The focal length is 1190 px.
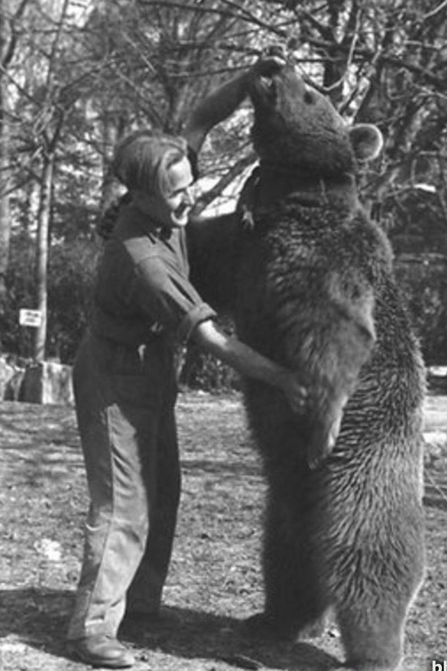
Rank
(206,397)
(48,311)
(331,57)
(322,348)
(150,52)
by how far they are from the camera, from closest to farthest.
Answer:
(322,348), (331,57), (150,52), (206,397), (48,311)

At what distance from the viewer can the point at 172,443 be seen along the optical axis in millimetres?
4363

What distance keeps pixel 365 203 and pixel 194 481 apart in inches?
82.4

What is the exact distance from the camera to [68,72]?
43.5 ft

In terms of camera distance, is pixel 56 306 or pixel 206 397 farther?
pixel 56 306

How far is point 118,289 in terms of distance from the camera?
397 cm

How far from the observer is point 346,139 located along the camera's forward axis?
414cm

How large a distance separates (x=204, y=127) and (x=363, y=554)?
1700 millimetres

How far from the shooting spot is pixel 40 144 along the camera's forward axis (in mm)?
12141

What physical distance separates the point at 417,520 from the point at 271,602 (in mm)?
662

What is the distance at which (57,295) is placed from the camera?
17.3 meters

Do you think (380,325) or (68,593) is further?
(68,593)

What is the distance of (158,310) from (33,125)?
294 inches

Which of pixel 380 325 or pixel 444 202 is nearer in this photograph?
pixel 380 325

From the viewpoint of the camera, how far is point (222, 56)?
10086 millimetres

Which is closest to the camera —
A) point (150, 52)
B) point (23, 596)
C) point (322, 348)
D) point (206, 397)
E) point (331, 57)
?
point (322, 348)

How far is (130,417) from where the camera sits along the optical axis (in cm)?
408

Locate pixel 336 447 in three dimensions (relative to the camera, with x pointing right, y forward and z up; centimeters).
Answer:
(39, 404, -38)

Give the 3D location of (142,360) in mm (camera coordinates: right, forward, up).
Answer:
(-281, 4117, -86)

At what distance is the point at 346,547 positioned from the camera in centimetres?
402

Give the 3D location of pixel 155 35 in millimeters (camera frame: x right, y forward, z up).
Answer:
(-660, 11453, 2902)

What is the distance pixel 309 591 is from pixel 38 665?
995mm

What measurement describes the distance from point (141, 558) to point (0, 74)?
1055 centimetres
